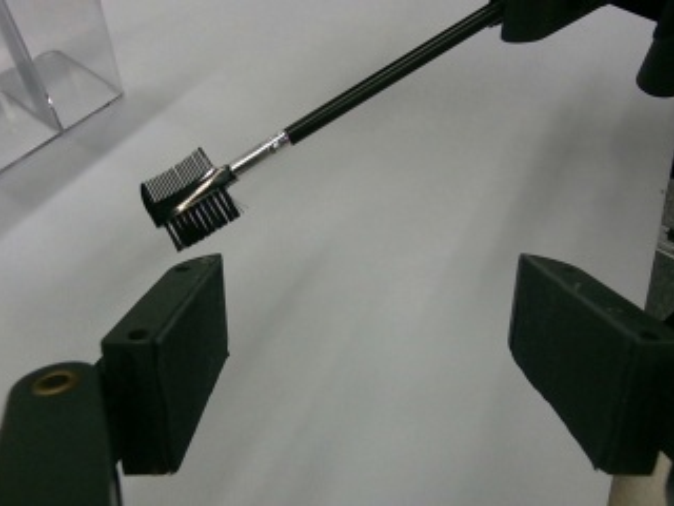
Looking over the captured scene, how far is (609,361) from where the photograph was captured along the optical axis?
0.07 m

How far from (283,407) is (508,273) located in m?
0.13

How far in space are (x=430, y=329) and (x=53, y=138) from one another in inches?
8.17

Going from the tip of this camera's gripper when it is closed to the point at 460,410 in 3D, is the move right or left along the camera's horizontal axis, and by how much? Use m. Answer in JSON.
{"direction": "right", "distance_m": 0.043}

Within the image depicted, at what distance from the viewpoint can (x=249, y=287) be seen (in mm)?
203

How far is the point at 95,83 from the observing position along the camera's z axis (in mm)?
232

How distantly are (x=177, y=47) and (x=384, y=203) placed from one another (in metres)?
0.17

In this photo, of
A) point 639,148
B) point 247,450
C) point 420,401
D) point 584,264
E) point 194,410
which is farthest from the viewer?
point 639,148

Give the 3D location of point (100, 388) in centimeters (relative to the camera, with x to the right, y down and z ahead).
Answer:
(-3.3, 1.9, 6.3)

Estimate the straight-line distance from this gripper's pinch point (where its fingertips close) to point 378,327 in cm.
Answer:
9.4

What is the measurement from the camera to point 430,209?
0.807ft

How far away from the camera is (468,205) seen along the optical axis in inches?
9.90

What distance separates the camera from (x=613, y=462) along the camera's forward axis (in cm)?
7.1

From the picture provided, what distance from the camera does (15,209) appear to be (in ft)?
0.67

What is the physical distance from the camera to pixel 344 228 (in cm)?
23.0

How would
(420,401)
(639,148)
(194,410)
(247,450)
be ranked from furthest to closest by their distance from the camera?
(639,148) > (420,401) > (247,450) > (194,410)

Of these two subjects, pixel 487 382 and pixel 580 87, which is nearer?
pixel 487 382

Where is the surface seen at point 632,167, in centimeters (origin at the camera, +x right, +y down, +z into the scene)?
(19.0, -5.5, 29.3)

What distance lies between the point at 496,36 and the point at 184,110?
244mm

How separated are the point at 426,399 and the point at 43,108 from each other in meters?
0.22

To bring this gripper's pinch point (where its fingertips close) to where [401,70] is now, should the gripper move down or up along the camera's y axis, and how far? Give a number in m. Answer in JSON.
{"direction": "up", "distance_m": 0.067}

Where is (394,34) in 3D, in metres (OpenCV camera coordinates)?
(0.041, -0.156, 0.326)

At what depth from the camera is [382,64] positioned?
1.005 ft

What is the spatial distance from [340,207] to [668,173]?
22.5 cm

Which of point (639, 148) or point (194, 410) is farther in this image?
point (639, 148)

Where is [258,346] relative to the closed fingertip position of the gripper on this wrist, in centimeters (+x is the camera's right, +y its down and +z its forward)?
(-4.1, 3.1, 7.6)

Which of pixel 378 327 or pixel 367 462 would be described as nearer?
pixel 367 462
